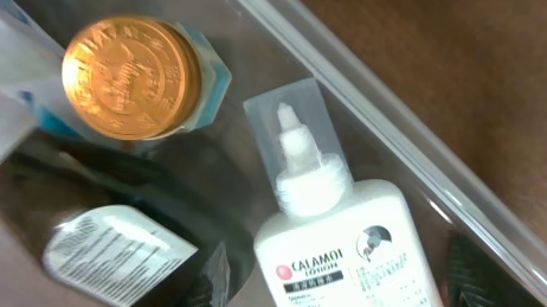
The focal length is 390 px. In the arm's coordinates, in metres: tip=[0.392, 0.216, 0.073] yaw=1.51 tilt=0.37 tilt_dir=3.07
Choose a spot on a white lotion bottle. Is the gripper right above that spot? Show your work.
White lotion bottle: pixel (342, 245)
Where the gripper would land: (320, 209)
Offset right in the picture ≈ 0.008 m
Offset up in the picture ≈ -0.013 m
Picture right, in the arm's axes = (cos(yaw), sin(yaw)) = (cos(1.51), sin(1.51)) = (0.061, 0.998)
Picture up, in the arm's axes = (-sin(yaw), cos(yaw)) = (-0.998, 0.061)
Move = offset right × picture right + offset up × picture up = 0.008 × (0.061, 0.998) + (-0.013) × (-0.998, 0.061) = (0.013, 0.007) m
New position = tip + move = (0.392, 0.216) + (0.013, 0.007) = (0.405, 0.223) m
Length of the move = √(0.013² + 0.007²) = 0.015 m
Lined up (within 0.02 m)? 0.015 < 0.02, so yes
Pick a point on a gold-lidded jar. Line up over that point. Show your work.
Gold-lidded jar: pixel (130, 77)
Where the gripper would land: (320, 209)
Offset right in the picture ≈ -0.058 m
Offset up in the picture ≈ 0.047 m
Picture right, in the arm's axes = (cos(yaw), sin(yaw)) = (cos(1.51), sin(1.51)) = (0.061, 0.998)
Picture up, in the arm's axes = (-sin(yaw), cos(yaw)) = (-0.998, 0.061)
Move = offset right × picture right + offset up × picture up = -0.058 × (0.061, 0.998) + 0.047 × (-0.998, 0.061) = (-0.050, -0.055) m
New position = tip + move = (0.392, 0.216) + (-0.050, -0.055) = (0.342, 0.161) m
Length of the move = √((-0.050)² + (-0.055)²) = 0.074 m
Already lined up (within 0.02 m)? 0.074 ≥ 0.02, so no
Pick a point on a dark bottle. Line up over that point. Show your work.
Dark bottle: pixel (117, 251)
Where the gripper would land: (320, 209)
Offset right in the picture ≈ -0.067 m
Offset up in the picture ≈ -0.010 m
Picture right, in the arm's axes = (cos(yaw), sin(yaw)) = (cos(1.51), sin(1.51)) = (0.061, 0.998)
Picture up, in the arm's axes = (-sin(yaw), cos(yaw)) = (-0.998, 0.061)
Move = offset right × picture right + offset up × picture up = -0.067 × (0.061, 0.998) + (-0.010) × (-0.998, 0.061) = (0.006, -0.067) m
New position = tip + move = (0.392, 0.216) + (0.006, -0.067) = (0.398, 0.149) m
Length of the move = √(0.006² + (-0.067)²) = 0.067 m
Already lined up (within 0.02 m)? 0.067 ≥ 0.02, so no
